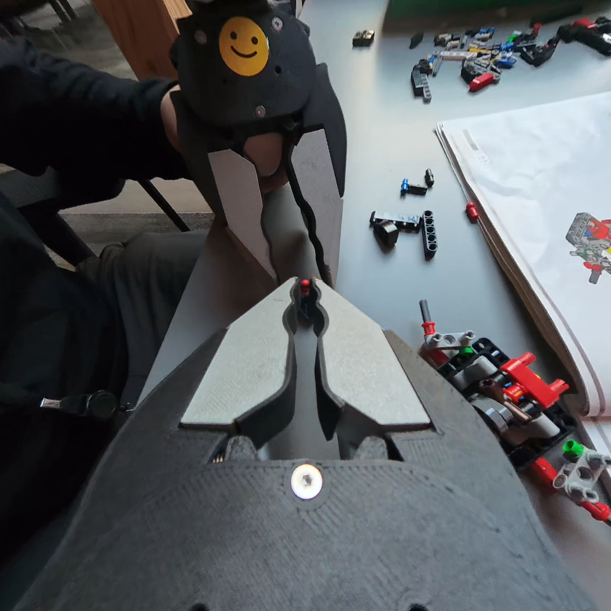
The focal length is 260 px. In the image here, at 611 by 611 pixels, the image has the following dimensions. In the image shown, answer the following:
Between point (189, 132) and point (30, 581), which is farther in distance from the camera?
point (30, 581)

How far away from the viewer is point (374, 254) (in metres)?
0.20

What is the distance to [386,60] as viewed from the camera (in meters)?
0.32

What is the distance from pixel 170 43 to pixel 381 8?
55.8 cm

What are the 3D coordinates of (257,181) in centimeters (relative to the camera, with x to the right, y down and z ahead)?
(-2.9, -7.4, 15.3)

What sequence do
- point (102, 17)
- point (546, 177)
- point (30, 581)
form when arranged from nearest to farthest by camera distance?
point (546, 177) → point (30, 581) → point (102, 17)

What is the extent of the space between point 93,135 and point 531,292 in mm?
405

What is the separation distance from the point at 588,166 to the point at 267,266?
0.26 meters

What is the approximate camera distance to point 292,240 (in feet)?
0.72

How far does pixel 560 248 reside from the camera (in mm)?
166

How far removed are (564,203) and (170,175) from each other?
0.36 meters

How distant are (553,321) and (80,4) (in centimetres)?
553.3

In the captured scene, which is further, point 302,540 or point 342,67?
point 342,67

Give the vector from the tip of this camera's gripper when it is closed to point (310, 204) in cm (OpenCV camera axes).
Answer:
(0.4, -4.9, 0.8)

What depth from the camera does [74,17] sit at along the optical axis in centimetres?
299.7

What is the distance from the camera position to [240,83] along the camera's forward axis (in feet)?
0.45

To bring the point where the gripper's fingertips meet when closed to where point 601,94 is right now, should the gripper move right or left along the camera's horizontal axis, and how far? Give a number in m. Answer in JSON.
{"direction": "right", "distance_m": 0.271}

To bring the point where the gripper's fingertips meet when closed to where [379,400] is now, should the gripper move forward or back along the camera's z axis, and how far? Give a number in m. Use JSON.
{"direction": "back", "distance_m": 0.083}

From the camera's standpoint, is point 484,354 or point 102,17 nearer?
point 484,354

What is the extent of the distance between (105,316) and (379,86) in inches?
16.71

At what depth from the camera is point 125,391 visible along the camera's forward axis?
0.30 metres

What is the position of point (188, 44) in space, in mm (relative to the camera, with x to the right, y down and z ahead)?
(-60, -133, 131)

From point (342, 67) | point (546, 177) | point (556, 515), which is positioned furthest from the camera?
point (342, 67)

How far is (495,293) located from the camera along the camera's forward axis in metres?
0.17

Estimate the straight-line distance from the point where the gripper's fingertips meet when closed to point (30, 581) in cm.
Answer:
35.8

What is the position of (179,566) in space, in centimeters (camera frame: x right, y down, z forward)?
(-1.9, 4.0, 4.0)

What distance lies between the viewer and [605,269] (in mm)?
156
